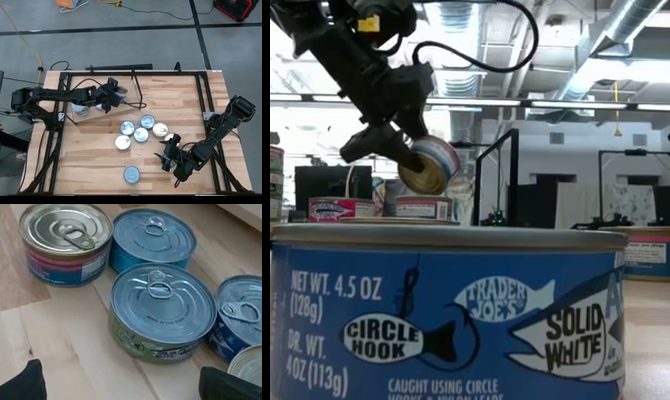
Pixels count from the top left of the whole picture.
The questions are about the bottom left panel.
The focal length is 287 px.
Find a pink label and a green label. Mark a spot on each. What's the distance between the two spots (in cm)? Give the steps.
Pink label: pixel (65, 269), depth ≈ 25.0 cm
Green label: pixel (145, 348), depth ≈ 21.5 cm
Offset in the image plane ≈ 9.3 cm
Depth offset = 25.0 − 21.5 = 3.5 cm
Total distance = √(offset in the image plane² + depth offset²) = √(9.3² + 3.5²) = 9.9 cm
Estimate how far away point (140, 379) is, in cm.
22.1
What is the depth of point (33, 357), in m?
0.224
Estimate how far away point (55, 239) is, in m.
0.250
